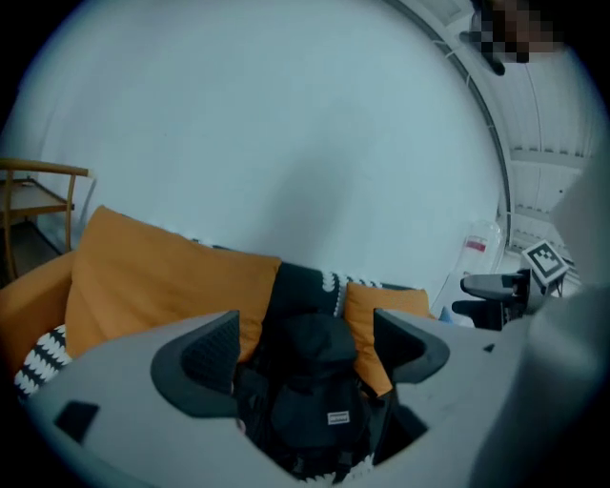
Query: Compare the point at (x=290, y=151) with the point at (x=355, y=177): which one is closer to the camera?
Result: The point at (x=290, y=151).
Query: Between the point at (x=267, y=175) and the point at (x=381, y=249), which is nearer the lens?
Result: The point at (x=267, y=175).
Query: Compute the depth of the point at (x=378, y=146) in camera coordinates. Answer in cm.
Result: Roughly 43.5 cm.
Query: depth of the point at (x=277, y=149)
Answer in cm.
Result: Roughly 36.1 cm.
